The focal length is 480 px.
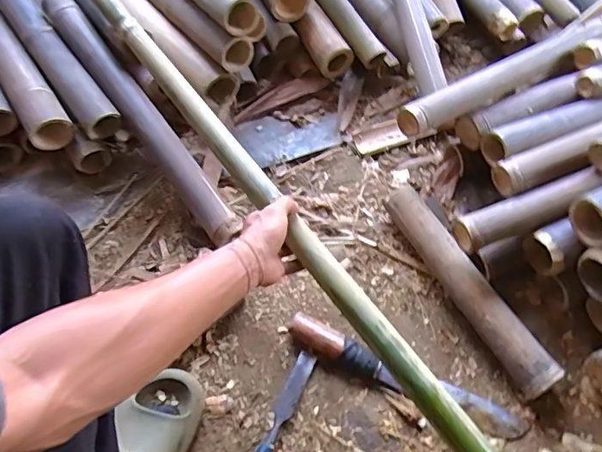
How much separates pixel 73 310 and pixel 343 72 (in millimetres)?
735

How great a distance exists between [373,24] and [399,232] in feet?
1.515

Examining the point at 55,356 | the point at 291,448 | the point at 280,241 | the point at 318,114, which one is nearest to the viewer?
the point at 55,356

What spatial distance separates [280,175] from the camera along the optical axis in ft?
2.866

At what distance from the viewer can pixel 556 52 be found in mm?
847

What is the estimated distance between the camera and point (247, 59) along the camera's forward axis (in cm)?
82.5

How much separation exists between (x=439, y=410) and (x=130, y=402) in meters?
0.389

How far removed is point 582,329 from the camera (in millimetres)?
708

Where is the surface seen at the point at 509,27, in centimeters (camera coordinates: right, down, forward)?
(43.9, -41.8, 94.6)

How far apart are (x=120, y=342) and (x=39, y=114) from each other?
53.0 cm

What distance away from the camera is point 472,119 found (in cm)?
77.9

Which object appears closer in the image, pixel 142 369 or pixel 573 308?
pixel 142 369

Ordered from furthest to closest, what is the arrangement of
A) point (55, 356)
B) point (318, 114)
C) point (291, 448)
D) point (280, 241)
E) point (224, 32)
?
point (318, 114) > point (224, 32) > point (291, 448) > point (280, 241) > point (55, 356)

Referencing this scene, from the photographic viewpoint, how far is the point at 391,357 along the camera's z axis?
22.52 inches

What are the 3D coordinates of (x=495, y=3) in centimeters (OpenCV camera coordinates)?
(41.6, -47.7, 95.8)

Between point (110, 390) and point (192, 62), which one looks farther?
point (192, 62)

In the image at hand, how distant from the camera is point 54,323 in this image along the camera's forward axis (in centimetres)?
37.9

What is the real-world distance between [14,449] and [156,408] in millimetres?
351

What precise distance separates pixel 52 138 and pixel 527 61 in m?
0.825

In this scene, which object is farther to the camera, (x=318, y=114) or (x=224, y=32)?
(x=318, y=114)

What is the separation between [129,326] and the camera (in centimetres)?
40.0

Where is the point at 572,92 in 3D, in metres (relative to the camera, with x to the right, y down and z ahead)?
(0.485, -0.239, 0.809)

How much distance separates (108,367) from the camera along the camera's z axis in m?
0.384
